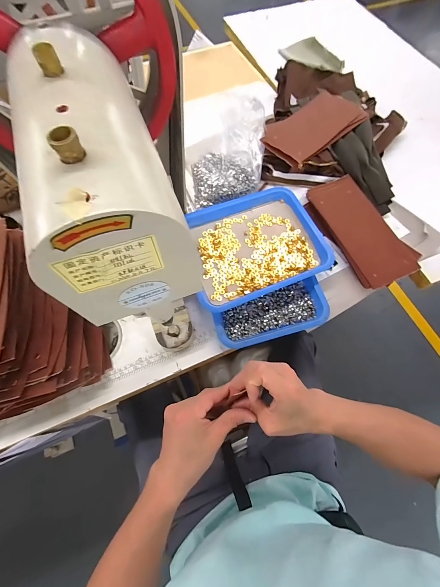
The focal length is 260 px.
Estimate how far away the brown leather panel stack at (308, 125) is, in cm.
63.5
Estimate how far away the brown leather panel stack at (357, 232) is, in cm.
58.3
